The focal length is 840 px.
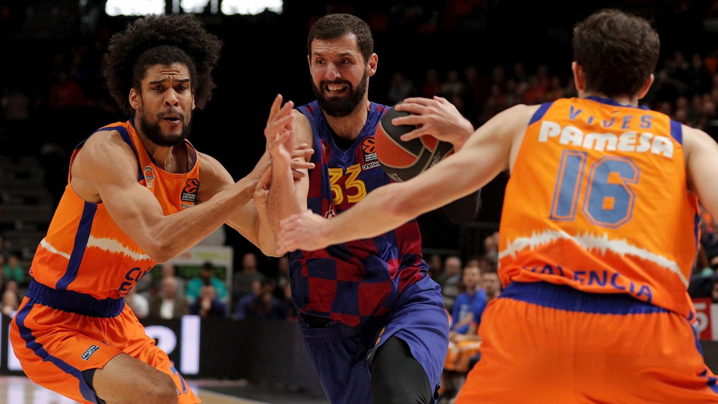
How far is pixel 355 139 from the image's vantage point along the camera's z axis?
4.61 m

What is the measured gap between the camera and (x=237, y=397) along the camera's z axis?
10.7m

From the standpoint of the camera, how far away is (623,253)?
2.77m

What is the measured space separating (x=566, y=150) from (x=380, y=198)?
68 centimetres

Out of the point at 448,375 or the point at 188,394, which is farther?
the point at 448,375

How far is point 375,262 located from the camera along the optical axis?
4383 millimetres

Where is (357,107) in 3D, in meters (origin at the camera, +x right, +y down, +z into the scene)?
(-0.01, -0.52, 4.61)

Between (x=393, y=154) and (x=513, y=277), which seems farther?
(x=393, y=154)

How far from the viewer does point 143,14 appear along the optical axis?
805 inches

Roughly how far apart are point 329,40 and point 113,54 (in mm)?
1409

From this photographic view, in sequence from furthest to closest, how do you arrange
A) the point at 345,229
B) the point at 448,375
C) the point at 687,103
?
1. the point at 687,103
2. the point at 448,375
3. the point at 345,229

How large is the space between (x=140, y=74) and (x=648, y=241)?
9.93ft

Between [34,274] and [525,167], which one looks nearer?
[525,167]

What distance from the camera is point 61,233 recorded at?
446 centimetres

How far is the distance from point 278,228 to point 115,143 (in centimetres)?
105

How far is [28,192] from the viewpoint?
19156mm

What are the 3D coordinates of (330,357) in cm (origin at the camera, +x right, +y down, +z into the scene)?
(-15, 83, 451)

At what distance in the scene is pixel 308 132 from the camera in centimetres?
450

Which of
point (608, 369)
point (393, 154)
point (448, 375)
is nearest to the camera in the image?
point (608, 369)

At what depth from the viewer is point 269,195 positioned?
4074 mm

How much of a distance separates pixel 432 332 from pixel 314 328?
2.17ft

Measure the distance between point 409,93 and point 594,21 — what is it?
545 inches

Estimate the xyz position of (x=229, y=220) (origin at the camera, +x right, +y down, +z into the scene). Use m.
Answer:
(-0.75, 0.11, 4.88)
